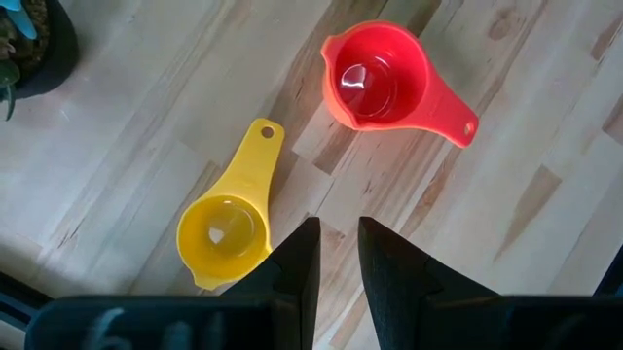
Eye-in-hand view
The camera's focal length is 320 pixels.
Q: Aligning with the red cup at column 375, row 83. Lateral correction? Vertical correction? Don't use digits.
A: four centimetres right and four centimetres up
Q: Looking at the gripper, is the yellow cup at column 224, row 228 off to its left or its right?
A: left
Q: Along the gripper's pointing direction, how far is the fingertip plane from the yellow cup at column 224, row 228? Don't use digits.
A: fifteen centimetres
